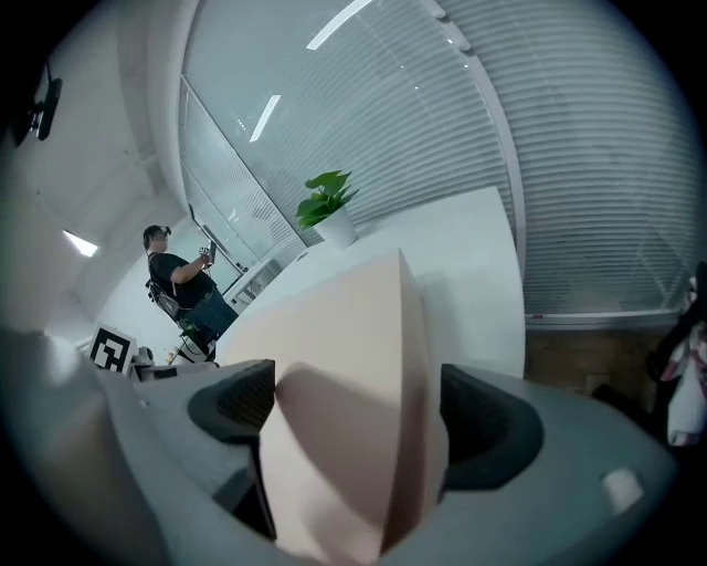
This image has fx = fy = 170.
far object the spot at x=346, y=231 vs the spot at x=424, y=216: spot at x=346, y=231
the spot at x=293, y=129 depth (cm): 51.8
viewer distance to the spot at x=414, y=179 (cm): 48.3
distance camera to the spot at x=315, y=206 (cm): 37.2
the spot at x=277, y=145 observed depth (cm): 60.2
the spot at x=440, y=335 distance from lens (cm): 13.6
